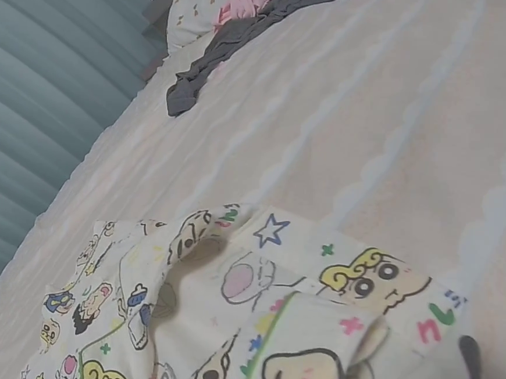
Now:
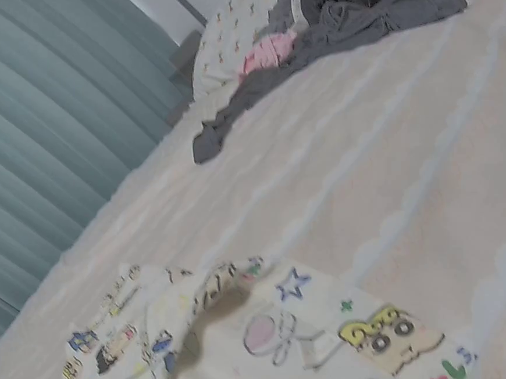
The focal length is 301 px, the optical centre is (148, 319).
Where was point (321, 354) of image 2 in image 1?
[302, 300]
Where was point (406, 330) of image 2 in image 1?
[391, 273]
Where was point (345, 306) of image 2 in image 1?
[326, 250]
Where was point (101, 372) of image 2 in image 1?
[78, 331]
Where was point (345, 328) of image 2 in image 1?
[326, 272]
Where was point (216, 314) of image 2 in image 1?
[192, 265]
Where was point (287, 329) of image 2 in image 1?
[266, 276]
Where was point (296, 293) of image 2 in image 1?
[275, 240]
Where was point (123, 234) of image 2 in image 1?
[97, 193]
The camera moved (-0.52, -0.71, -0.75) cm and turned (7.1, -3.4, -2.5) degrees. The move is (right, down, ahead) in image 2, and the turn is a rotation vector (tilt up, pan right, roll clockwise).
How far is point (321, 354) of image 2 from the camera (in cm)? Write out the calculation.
In image 1: (302, 300)
Lens distortion: too large to triangulate
Estimated depth ≈ 14.0 cm
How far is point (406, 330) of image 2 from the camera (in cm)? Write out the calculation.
In image 1: (391, 273)
Lens distortion: too large to triangulate
Estimated depth ≈ 11.0 cm
